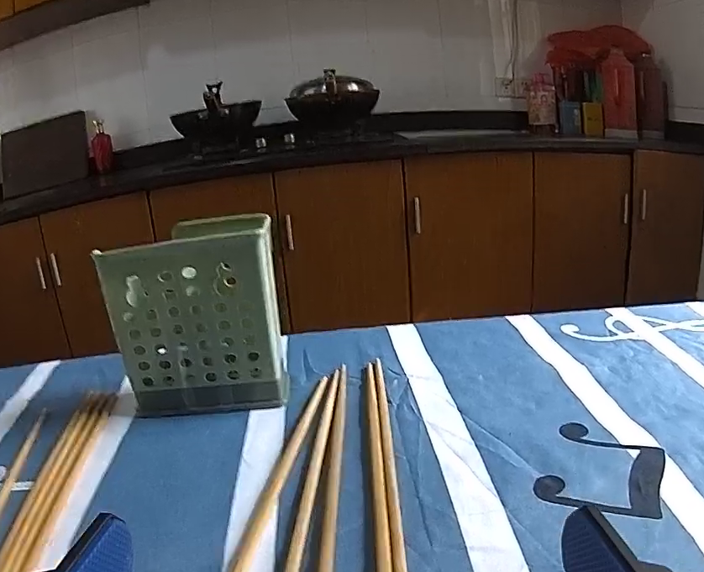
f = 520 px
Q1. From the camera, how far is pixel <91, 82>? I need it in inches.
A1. 72.3 inches

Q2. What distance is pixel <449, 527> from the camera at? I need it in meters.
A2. 0.259 meters

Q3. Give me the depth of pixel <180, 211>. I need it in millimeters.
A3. 1473 millimeters

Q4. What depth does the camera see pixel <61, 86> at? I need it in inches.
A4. 71.7 inches

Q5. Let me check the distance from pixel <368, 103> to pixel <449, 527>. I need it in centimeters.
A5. 158.2 centimeters

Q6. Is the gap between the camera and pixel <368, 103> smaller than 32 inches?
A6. No

